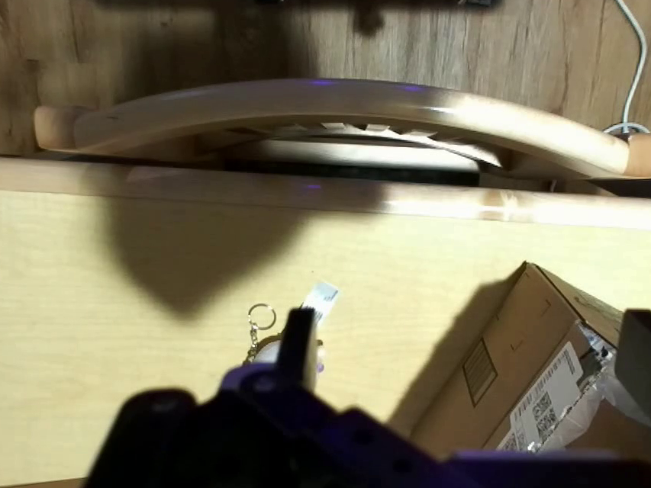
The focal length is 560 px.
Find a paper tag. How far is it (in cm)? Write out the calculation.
Pixel: (551, 395)
Edge pixels: (516, 439), (579, 361)
Size in pixels = sqrt((579 - 516)**2 + (439 - 361)**2) = 100 px
Actual size ~ 7.1 cm
Distance from the camera = focal length * actual size / size in pixels = 560 * 7.1 / 100 = 39.8 cm
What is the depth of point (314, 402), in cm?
10.8
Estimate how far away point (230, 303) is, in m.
0.557
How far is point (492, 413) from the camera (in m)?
0.457
